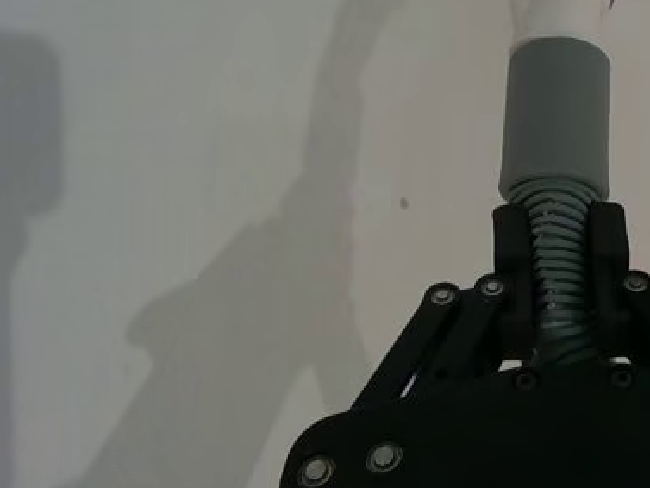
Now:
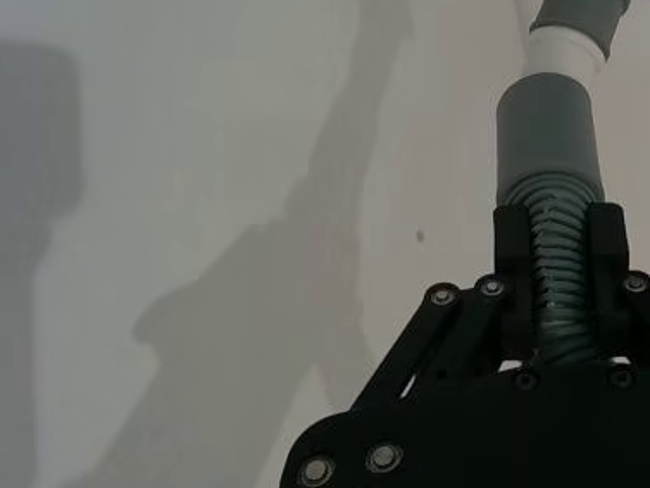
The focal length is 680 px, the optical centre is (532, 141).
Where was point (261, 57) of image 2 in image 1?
[249, 17]
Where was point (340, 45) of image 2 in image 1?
[331, 12]
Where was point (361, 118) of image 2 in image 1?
[349, 87]
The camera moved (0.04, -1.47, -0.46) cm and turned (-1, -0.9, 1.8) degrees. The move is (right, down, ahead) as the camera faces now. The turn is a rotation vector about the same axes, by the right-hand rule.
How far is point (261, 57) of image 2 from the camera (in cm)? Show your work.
Same point in image 1: (249, 17)
Lens distortion: small
With the camera's turn undone = (249, 17) rotated by (1, 0.9, -1.8) degrees = (257, 14)
Shift in y = 14 - 57 = -43 px
Pixels from centre = 14 - 141 = -127 px
Depth = (focal length * move down - pixels from centre * move ahead) / shift = (680 * (-1.47) - (-127) * (-0.46)) / (-43) = (-999.6 - 58.42) / (-43) = -1058.02 / (-43) = 24.6 cm
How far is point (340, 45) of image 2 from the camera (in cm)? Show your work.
Same point in image 1: (331, 12)
Lens distortion: small
With the camera's turn undone = (331, 12) rotated by (1, 0.9, -1.8) degrees = (338, 6)
Shift in y = 6 - 45 = -39 px
Pixels from centre = 6 - 141 = -135 px
Depth = (focal length * move down - pixels from centre * move ahead) / shift = (680 * (-1.47) - (-135) * (-0.46)) / (-39) = (-999.6 - 62.1) / (-39) = -1061.7 / (-39) = 27.2 cm
